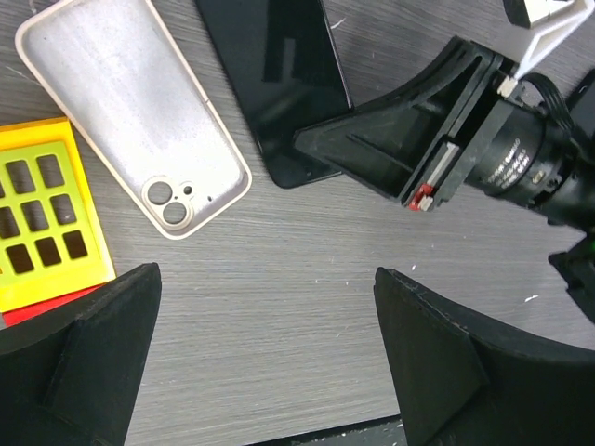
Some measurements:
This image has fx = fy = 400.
What is the depth gap between the gripper fingertips and the dark phone seen at (269,32), along the approach direction only (cm)? No need to be exact. Leave out the unit.
18

